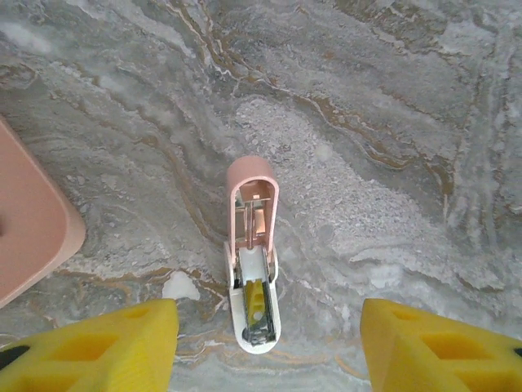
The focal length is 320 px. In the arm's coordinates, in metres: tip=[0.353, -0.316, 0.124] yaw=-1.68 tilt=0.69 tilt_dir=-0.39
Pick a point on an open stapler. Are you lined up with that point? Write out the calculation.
Open stapler: at (254, 273)
Spot straight below the gripper: (233, 291)
Error right in the picture ≈ 0.010 m
Error up in the picture ≈ 0.010 m
Picture right, in the arm's axes = (cos(yaw), sin(yaw)) = (cos(-1.68), sin(-1.68)) = (-0.109, -0.994)
Picture up, in the arm's axes = (-sin(yaw), cos(yaw)) = (0.994, -0.109)
Move = error right × picture right + error up × picture up = 0.010 × (-0.109, -0.994) + 0.010 × (0.994, -0.109) = (0.009, -0.011) m
New position = tip + move = (0.353, -0.316) + (0.009, -0.011) = (0.362, -0.327) m
Distance to move = √(0.009² + (-0.011)²) = 0.014 m
Lined up (within 0.02 m)? 0.014 < 0.02, so yes
